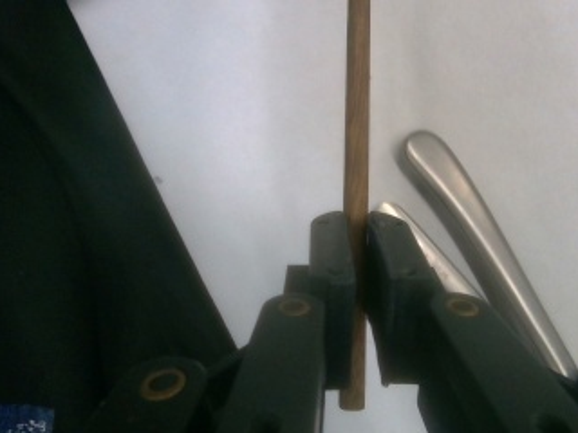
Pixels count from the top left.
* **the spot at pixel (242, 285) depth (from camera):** 16 cm.
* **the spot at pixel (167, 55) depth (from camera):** 16 cm.
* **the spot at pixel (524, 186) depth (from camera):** 15 cm.
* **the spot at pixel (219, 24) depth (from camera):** 16 cm.
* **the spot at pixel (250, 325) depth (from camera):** 16 cm.
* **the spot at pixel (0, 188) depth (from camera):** 17 cm.
